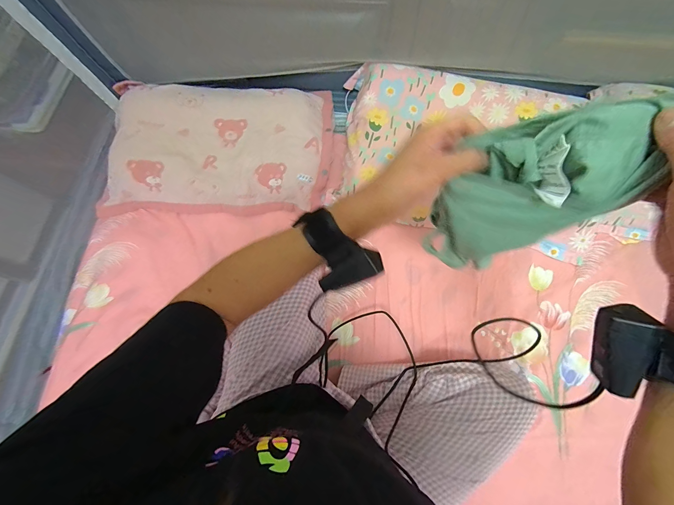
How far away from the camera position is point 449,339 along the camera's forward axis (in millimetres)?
639

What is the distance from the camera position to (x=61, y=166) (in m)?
0.961

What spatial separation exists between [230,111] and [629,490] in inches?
35.48

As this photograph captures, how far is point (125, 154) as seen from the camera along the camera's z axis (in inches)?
26.08

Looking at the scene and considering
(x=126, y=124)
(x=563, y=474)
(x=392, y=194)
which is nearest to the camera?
(x=392, y=194)

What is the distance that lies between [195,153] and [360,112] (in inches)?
16.32

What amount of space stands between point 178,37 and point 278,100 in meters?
0.365

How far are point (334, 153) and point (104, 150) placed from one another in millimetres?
566

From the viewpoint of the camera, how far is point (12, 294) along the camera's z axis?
0.990 m

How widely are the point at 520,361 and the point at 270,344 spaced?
52.8 centimetres

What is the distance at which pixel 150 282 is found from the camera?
26.36 inches

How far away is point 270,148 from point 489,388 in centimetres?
68.0

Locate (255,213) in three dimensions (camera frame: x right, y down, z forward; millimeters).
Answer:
(-203, -98, 709)

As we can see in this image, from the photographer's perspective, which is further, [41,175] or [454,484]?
[41,175]

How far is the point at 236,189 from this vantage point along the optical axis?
2.241ft

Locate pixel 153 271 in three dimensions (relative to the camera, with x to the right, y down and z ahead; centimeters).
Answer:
(-43.2, 4.6, 67.3)

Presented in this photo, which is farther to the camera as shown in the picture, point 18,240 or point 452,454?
point 18,240

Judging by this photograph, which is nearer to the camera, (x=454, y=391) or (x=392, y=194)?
(x=392, y=194)

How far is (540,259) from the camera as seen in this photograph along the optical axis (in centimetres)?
67.8

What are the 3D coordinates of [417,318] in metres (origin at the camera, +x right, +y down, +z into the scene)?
(0.184, 0.151, 0.649)

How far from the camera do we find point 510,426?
48.7cm

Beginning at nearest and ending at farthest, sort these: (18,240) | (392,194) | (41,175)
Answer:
(392,194)
(41,175)
(18,240)

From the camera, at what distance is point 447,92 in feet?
2.264
